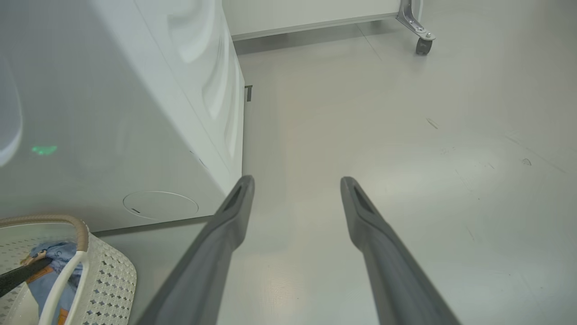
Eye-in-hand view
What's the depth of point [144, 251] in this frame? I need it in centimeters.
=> That's 42.2 cm.
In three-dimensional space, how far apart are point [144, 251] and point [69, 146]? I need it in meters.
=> approx 0.265 m
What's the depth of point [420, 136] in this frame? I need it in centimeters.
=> 52.2 cm from the camera.
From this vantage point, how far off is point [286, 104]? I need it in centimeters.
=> Roughly 65.4 cm from the viewpoint.
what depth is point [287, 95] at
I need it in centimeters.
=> I'd estimate 68.2 cm.
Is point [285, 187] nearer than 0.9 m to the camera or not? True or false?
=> true
